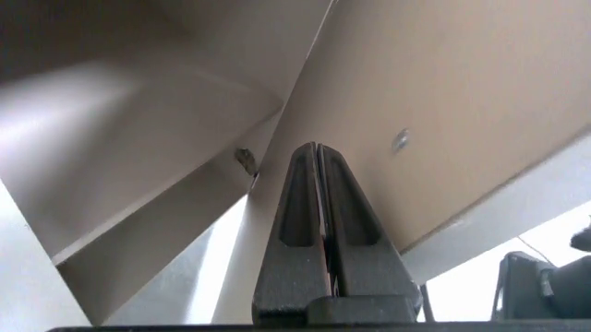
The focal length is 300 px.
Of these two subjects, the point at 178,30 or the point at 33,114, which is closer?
the point at 33,114

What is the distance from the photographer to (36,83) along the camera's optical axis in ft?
1.109

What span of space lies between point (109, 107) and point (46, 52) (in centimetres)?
11.5

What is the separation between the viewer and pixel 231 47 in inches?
20.33

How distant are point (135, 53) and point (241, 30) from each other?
16.7 centimetres

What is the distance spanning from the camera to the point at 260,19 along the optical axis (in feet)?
1.528

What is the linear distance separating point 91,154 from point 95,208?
0.066 metres

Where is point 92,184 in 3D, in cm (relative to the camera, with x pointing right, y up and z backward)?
(-20.3, -1.5, -29.8)

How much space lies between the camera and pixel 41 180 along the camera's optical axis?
280 millimetres

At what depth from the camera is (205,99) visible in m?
0.449

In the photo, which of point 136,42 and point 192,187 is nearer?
point 136,42

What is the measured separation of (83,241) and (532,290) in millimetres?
496

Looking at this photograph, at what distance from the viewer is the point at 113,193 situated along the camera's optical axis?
0.302m

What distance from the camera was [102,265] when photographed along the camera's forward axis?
19.51 inches

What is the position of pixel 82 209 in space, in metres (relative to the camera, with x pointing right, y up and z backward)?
(-0.201, -0.038, -0.280)

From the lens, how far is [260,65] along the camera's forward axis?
20.06 inches

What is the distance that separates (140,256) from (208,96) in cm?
31.0

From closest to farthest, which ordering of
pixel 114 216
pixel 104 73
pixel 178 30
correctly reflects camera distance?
pixel 114 216 → pixel 104 73 → pixel 178 30

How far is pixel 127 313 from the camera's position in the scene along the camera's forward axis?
1.839 feet

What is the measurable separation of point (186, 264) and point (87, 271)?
0.668ft

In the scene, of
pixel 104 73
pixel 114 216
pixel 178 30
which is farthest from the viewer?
pixel 178 30

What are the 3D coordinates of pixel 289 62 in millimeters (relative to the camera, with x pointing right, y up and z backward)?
(-9, 173, -481)

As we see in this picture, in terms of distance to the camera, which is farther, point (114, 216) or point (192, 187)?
point (192, 187)
